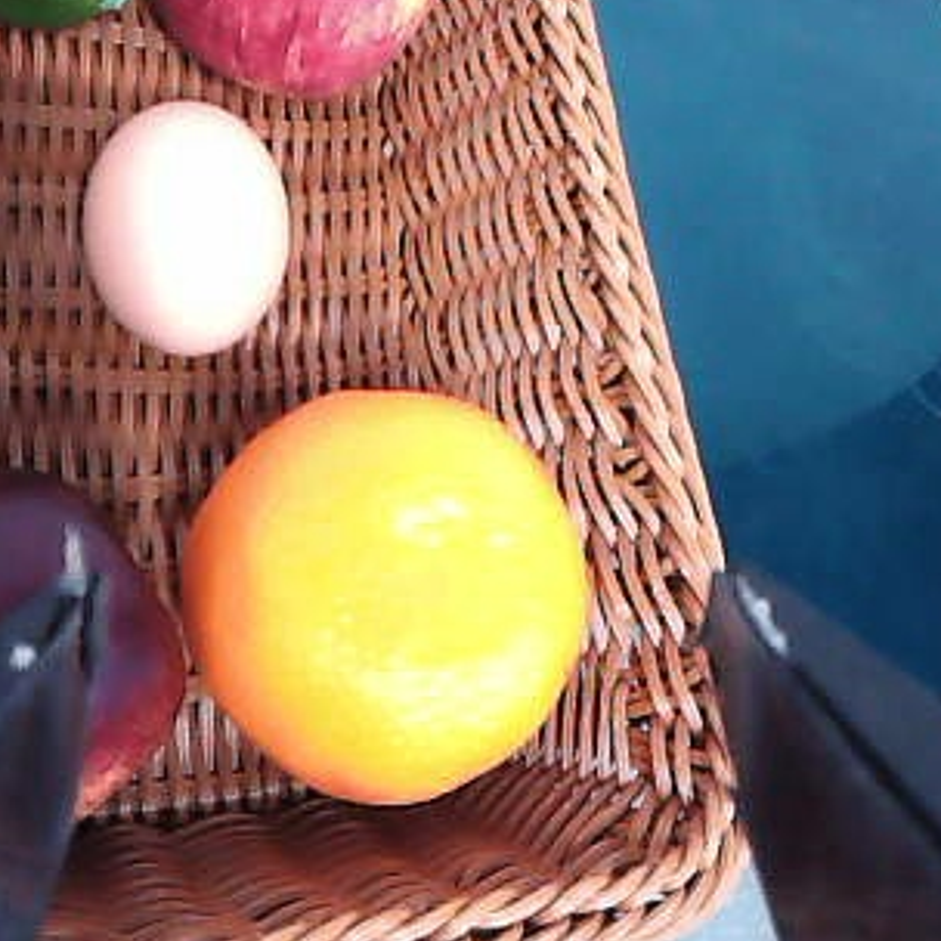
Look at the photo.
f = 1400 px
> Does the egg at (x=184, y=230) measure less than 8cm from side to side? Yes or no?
yes
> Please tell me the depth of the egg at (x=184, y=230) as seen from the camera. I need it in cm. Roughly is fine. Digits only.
29
